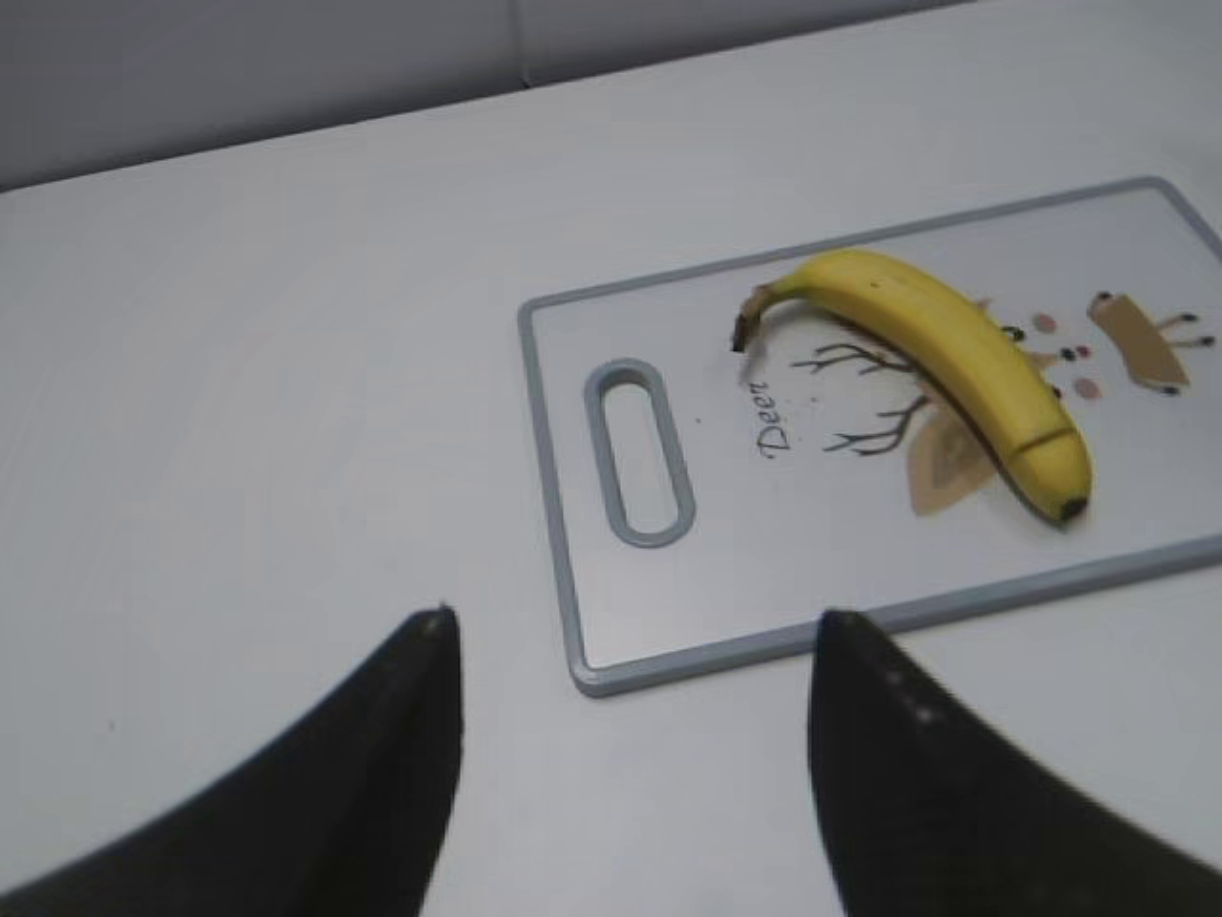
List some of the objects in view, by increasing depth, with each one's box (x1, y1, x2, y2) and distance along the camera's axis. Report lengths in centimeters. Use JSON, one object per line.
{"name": "yellow banana", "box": [733, 248, 1092, 523], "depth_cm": 40.0}
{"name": "white cutting board", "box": [521, 180, 1222, 693], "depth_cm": 40.8}

